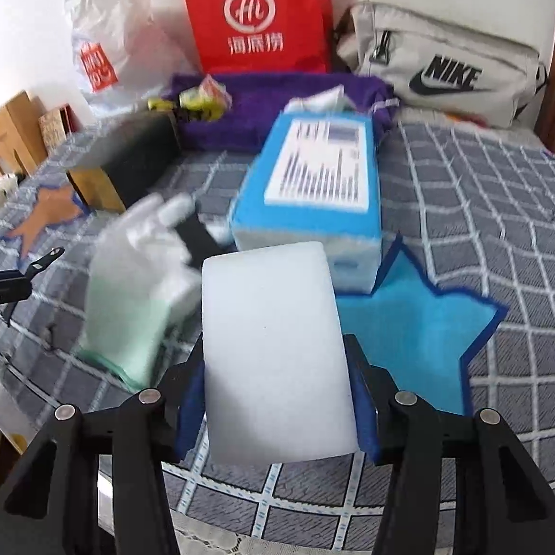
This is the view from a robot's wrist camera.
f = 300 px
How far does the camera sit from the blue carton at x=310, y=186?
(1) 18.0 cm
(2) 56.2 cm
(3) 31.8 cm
(1)
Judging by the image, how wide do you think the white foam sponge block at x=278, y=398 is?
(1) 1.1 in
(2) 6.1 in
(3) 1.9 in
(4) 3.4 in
(3)
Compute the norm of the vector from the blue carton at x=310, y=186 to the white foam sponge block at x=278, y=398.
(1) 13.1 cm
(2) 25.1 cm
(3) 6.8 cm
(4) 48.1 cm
(1)
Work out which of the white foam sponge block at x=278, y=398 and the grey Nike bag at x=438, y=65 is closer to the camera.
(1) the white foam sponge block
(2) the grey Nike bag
(1)
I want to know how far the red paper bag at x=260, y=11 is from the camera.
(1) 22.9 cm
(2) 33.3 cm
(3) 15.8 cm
(2)
